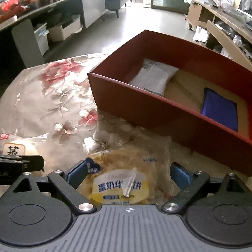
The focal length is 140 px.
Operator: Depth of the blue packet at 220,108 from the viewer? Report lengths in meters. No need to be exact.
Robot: Maybe 0.20 meters.
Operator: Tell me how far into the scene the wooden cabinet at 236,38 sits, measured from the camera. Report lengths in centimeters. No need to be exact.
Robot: Roughly 36 centimeters from the viewpoint.
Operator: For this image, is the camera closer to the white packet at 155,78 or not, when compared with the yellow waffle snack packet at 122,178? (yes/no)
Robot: no
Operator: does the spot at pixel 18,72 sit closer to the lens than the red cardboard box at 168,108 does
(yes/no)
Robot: no
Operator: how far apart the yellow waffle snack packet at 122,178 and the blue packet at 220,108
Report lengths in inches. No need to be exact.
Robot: My estimate is 8 inches.
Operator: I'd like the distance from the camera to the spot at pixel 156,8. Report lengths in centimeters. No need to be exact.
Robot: Roughly 178 centimeters from the viewpoint.
